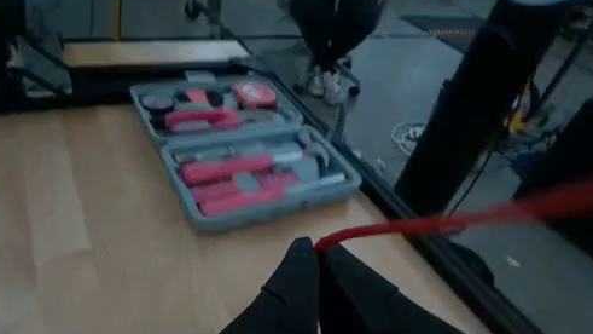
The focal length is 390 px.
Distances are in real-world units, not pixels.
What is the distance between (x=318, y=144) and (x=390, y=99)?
7.302 ft

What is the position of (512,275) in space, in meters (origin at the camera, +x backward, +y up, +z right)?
(-1.558, -0.429, 0.853)

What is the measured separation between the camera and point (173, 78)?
1.842 feet

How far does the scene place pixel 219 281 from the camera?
1.093 feet

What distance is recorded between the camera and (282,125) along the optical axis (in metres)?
0.509

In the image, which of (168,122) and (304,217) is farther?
(168,122)

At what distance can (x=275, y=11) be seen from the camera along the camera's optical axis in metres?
3.444

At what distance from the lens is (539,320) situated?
1408 millimetres

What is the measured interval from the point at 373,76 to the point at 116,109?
2540 millimetres

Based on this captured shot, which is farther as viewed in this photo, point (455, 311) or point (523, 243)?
point (523, 243)

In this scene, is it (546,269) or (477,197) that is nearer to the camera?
(546,269)

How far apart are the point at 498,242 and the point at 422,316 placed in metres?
1.864

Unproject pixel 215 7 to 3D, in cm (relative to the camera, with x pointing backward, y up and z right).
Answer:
(-267.9, 107.2, -55.1)

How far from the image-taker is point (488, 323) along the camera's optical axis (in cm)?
36.0

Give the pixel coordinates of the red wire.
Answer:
(326, 242)

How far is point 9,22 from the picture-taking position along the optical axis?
0.395m

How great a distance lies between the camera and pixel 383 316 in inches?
2.48

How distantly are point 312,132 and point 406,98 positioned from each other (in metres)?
2.308
